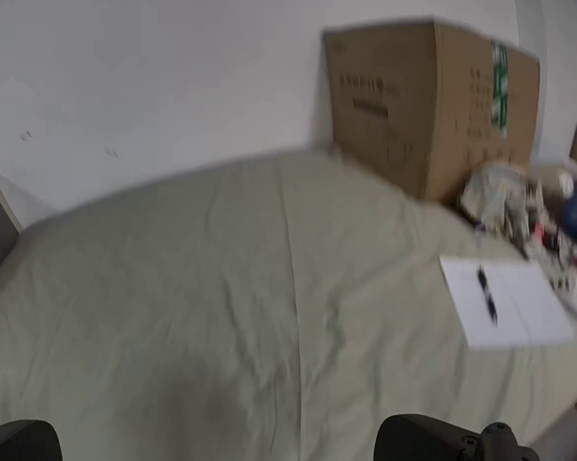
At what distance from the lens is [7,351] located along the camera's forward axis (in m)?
0.345

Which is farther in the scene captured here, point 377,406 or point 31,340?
point 31,340

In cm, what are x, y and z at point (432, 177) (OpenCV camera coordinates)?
(34.5, -13.3, 63.1)

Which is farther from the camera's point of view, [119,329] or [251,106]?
[251,106]

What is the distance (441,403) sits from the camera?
299 mm

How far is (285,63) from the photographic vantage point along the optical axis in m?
0.820

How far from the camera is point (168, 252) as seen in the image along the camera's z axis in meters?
0.569

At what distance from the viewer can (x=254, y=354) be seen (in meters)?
0.372

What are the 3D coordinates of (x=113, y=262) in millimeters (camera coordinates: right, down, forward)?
(-396, 63, 559)

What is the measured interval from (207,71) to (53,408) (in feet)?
3.091

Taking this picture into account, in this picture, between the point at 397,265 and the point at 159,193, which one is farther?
the point at 159,193

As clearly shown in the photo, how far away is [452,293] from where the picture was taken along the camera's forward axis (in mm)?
446

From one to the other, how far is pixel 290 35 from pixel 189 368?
927mm

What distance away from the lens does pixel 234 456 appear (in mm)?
255

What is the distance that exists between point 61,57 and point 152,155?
1.582 feet

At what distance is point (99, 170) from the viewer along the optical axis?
846mm

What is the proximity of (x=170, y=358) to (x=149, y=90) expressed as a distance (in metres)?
0.800

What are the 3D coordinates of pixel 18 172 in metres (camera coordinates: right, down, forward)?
(-0.995, -0.285, 0.733)

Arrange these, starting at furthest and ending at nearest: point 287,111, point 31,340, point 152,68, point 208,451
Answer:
point 287,111, point 152,68, point 31,340, point 208,451

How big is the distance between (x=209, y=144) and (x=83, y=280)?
1.959ft

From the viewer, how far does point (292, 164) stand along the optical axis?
0.880 m

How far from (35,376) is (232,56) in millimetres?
969

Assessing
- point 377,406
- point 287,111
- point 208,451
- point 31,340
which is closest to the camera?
point 208,451
